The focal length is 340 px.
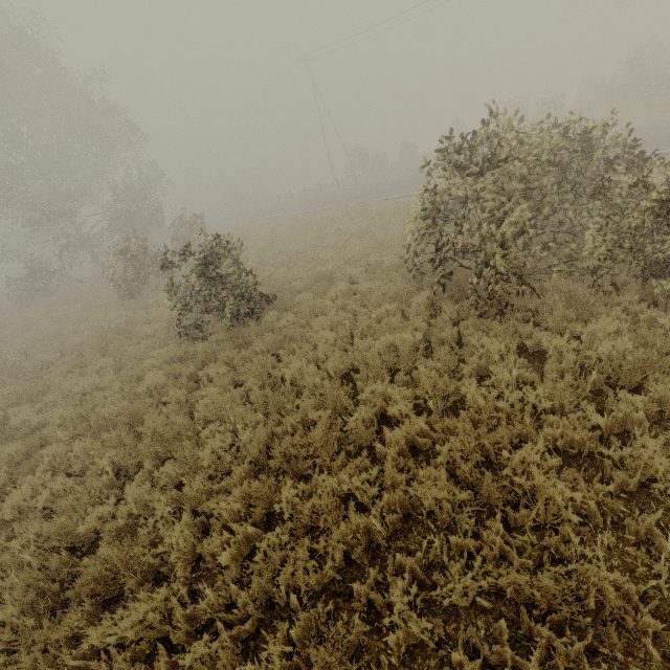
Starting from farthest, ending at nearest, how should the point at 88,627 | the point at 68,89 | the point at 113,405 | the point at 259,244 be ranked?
1. the point at 68,89
2. the point at 259,244
3. the point at 113,405
4. the point at 88,627

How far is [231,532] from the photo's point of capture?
182 inches

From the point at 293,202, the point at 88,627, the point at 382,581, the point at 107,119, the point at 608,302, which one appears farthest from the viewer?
the point at 293,202

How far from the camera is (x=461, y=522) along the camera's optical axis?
3797 millimetres

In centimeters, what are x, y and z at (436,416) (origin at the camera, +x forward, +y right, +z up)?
(484, 146, -117)

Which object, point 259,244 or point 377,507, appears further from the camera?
point 259,244

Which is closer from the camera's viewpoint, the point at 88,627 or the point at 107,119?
the point at 88,627

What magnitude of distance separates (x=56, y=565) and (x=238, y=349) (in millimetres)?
5179

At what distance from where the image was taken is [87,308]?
1862 centimetres

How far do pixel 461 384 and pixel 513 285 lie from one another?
2.30m

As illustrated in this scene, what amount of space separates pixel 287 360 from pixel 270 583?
4.20 metres

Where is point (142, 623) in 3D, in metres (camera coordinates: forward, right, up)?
(3.54, -2.03, -3.05)

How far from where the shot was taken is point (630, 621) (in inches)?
96.9

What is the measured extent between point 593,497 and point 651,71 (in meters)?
31.4

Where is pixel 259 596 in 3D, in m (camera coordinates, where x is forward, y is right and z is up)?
(3.61, -0.82, -2.82)

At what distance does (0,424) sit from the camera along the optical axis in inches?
364

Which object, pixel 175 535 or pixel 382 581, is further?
pixel 175 535

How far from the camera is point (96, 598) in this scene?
4.12 m

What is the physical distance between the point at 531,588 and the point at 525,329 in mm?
4063

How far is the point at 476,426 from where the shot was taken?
480 cm

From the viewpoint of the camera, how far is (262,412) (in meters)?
6.30

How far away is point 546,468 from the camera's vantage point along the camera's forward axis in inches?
145
